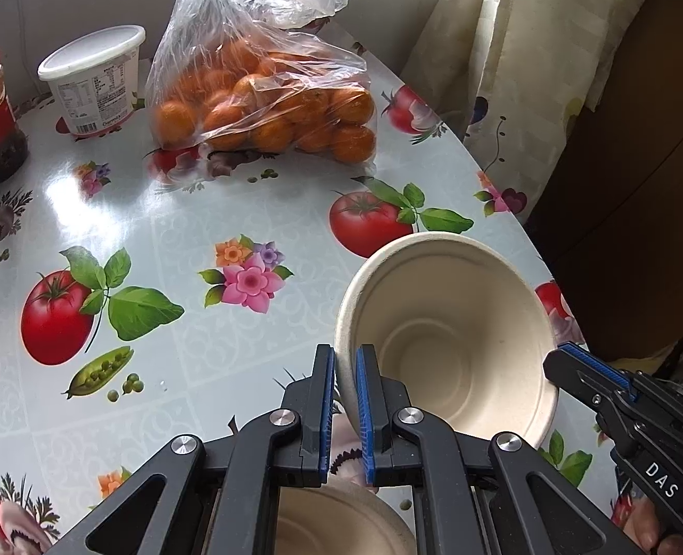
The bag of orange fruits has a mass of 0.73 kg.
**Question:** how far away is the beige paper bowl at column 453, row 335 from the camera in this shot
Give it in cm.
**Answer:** 18.7 centimeters

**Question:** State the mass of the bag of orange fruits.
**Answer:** 0.73 kg

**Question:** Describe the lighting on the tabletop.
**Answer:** Daylight with a bright glare at upper left

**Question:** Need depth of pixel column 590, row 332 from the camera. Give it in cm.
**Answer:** 71.8 centimeters

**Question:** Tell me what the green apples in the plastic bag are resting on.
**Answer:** The fruits in the plastic bag are orange and look like tangerines, not green apples, and they rest on the patterned tablecloth.

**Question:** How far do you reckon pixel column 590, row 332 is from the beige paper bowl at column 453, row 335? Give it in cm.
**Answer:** 86.0 centimeters

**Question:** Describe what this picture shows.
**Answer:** Dark gripper jaws with blue pads hold the rim of a beige bowl above a table with a fruit-and-flower patterned cover, with a bag of orange fruits and a white lidded tub behind.

